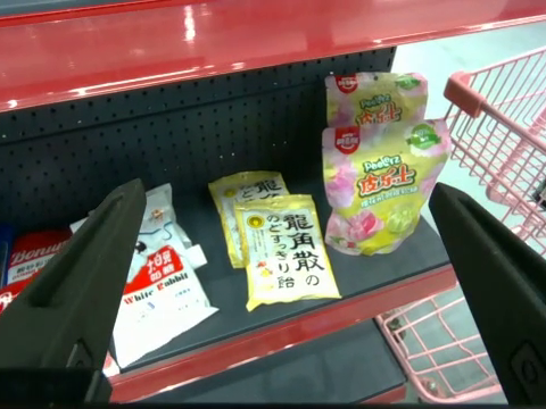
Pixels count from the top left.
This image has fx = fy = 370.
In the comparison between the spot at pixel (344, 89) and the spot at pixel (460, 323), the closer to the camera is the spot at pixel (344, 89).
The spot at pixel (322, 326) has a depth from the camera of 53 centimeters.
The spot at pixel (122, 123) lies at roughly 54 centimeters from the camera.
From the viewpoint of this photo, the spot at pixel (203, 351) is 48 centimeters away.
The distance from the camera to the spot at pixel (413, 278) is 56 centimeters.
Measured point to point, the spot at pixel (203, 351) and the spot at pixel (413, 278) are 32 centimeters apart.
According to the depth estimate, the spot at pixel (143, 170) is 61 centimeters from the camera.
